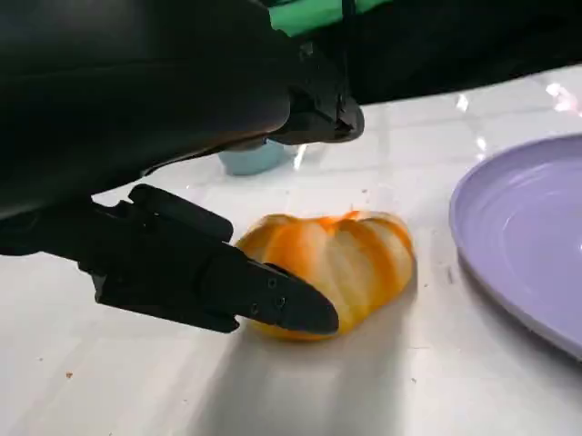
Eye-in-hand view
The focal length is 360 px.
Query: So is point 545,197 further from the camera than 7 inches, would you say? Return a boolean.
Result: true
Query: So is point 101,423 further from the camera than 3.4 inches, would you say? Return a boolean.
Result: true
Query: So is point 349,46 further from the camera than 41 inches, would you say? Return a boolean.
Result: false
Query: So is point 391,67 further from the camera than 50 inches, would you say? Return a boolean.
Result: false
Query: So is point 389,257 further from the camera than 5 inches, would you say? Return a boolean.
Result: true
